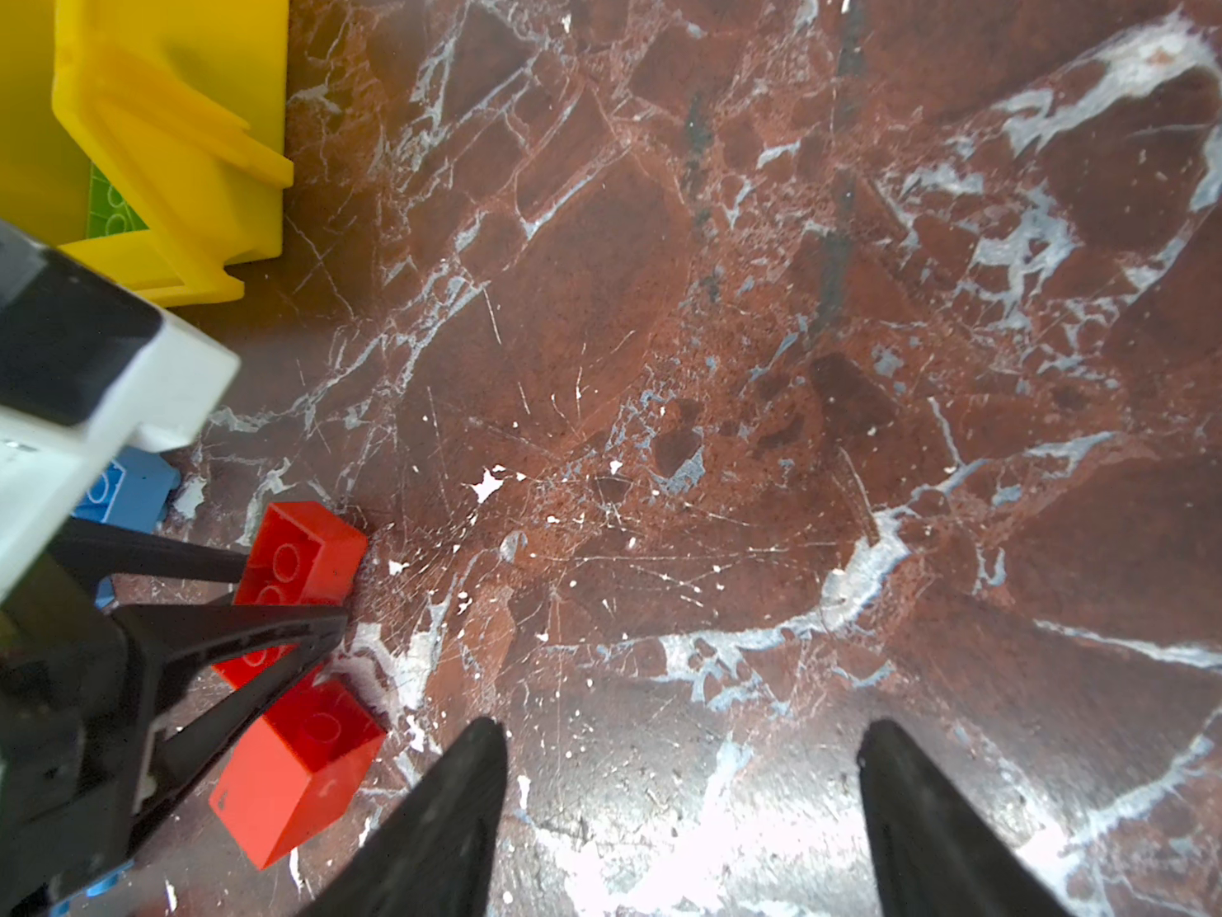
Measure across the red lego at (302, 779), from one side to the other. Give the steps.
Real span: about 4.7 cm
Opposite edges: (252, 724), (338, 817)
Span in pixels = sqrt((338 - 252)^2 + (817 - 724)^2) = 127 px
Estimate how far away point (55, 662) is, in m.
0.128
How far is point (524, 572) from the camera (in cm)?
20.1
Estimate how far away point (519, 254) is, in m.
0.211
